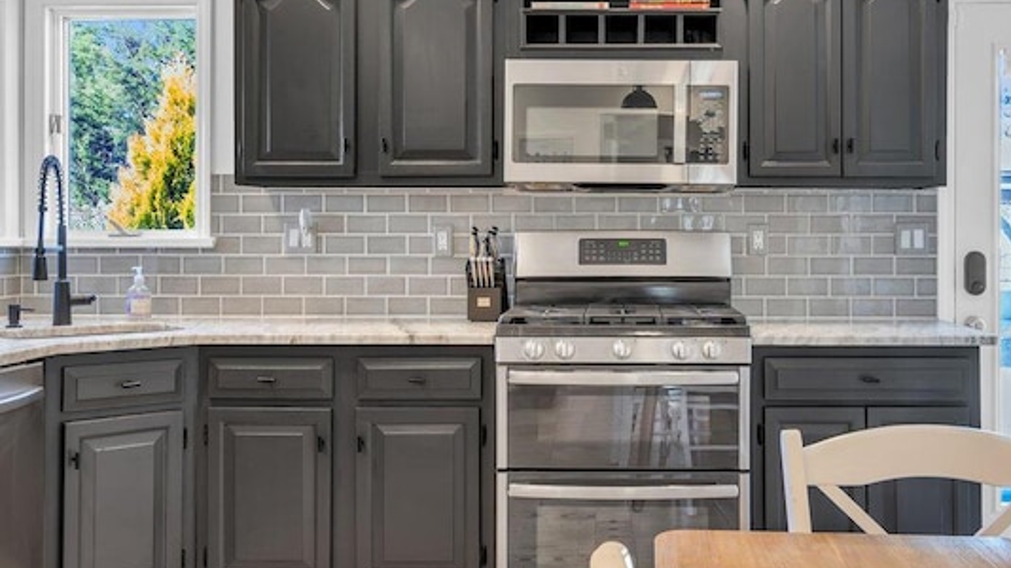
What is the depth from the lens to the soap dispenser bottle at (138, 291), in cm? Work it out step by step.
Opposite edges: (138, 265), (138, 318)
Actual size across the view ≈ 19.4 cm
Apparent size = 318 - 265 = 53 px
Focal length ≈ 870 px
Distance = focal length · actual size / apparent size = 870 · 19.4 / 53 = 318.5 cm
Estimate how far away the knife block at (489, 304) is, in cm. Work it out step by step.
Opposite edges: (466, 304), (506, 304)
Actual size across the view ≈ 14.5 cm
Apparent size = 506 - 466 = 40 px
Distance = focal length · actual size / apparent size = 870 · 14.5 / 40 = 315.4 cm
